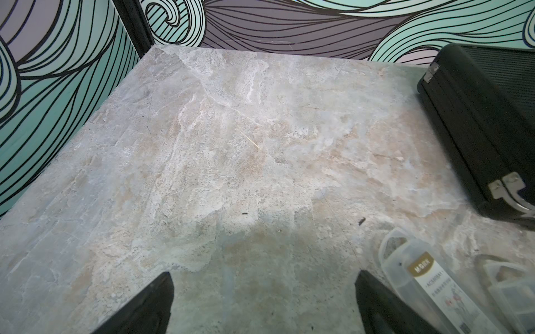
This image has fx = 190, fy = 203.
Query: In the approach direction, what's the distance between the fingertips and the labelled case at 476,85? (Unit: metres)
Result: 0.162 m.
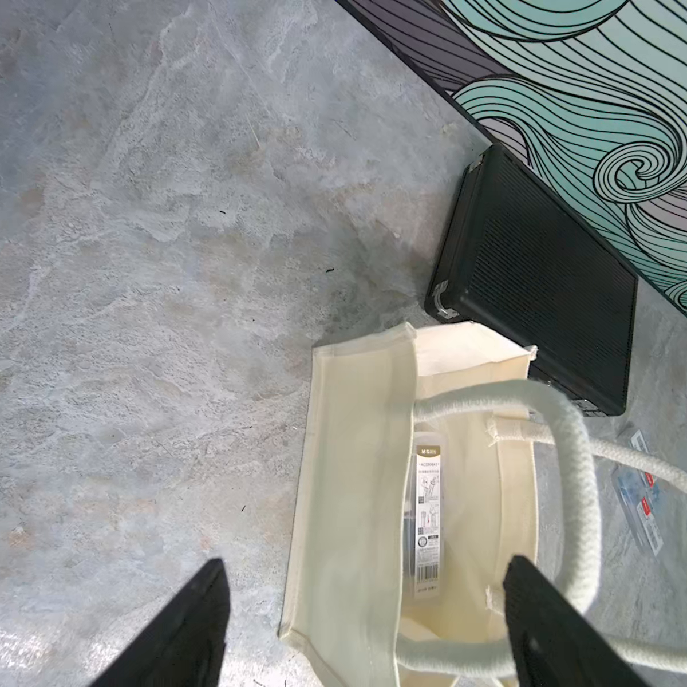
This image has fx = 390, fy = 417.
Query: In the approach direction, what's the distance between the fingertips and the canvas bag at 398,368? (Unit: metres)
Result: 0.159 m.
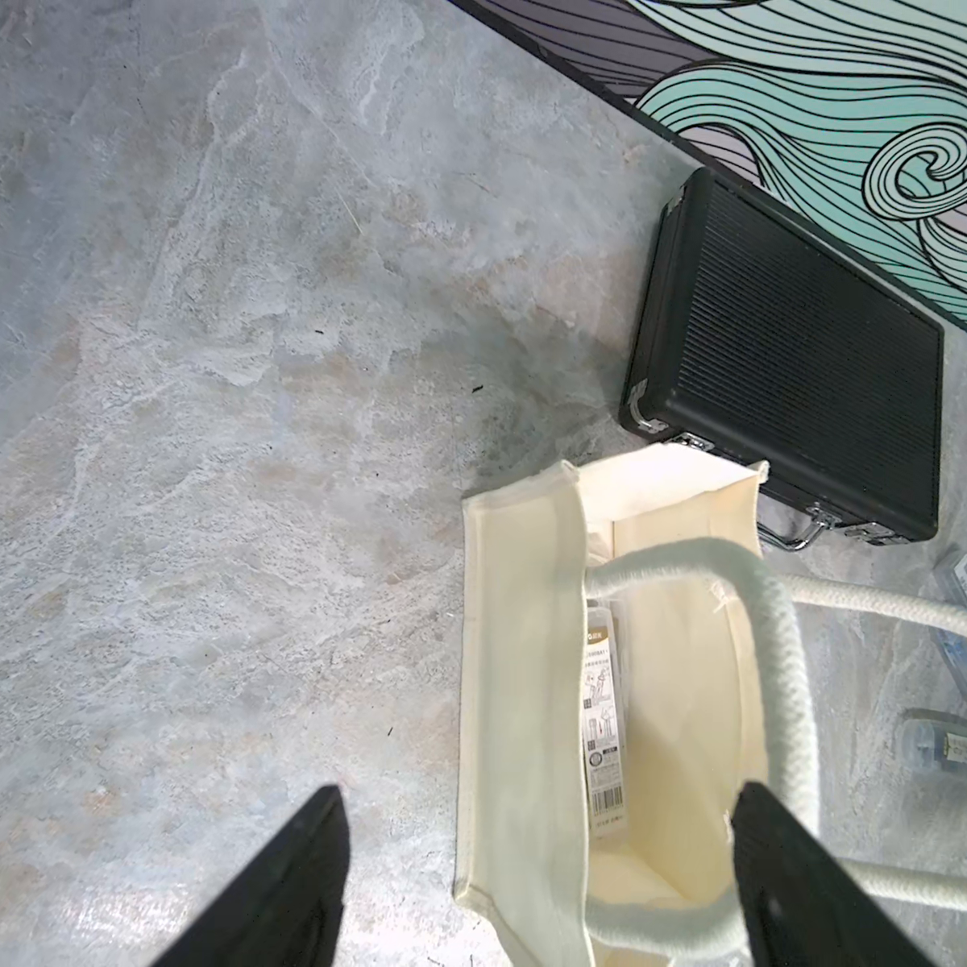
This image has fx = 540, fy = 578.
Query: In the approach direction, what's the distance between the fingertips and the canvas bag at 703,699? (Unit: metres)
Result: 0.174 m.
